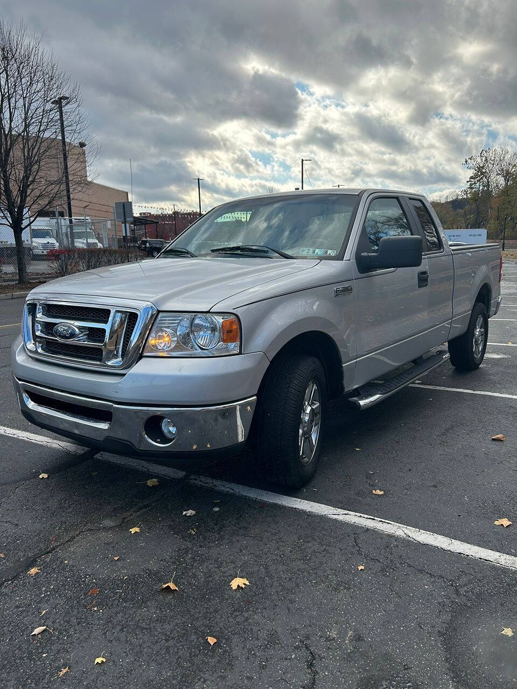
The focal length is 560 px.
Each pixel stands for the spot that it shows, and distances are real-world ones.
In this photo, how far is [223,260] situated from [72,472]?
6.04 feet

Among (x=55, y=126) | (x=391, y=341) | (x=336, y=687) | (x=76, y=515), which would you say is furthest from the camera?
(x=55, y=126)

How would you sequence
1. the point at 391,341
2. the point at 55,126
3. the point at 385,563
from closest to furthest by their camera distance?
the point at 385,563, the point at 391,341, the point at 55,126

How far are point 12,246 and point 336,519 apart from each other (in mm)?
22281

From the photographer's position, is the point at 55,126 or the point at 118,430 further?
the point at 55,126

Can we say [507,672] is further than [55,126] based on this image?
No

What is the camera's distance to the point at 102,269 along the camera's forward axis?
13.2 ft

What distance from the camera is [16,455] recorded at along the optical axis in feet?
14.0

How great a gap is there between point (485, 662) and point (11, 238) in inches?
1240

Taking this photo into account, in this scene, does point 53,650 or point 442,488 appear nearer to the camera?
point 53,650

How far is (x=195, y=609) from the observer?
2.47 meters

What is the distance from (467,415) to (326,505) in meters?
2.33

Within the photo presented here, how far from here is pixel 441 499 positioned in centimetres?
351

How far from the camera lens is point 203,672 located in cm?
212

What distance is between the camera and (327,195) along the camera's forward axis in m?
4.48

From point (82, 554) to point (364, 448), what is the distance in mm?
2316

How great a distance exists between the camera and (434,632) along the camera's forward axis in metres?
2.32

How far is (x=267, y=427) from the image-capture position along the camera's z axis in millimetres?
3230

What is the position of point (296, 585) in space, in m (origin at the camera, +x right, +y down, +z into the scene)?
(0.18, 1.14, 2.64)

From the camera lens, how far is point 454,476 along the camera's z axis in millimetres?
3844

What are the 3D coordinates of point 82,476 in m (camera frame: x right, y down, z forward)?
(-1.21, 0.90, 3.85)

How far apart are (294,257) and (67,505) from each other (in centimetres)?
223

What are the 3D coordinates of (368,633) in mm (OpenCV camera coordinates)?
(454, 1192, 2314)
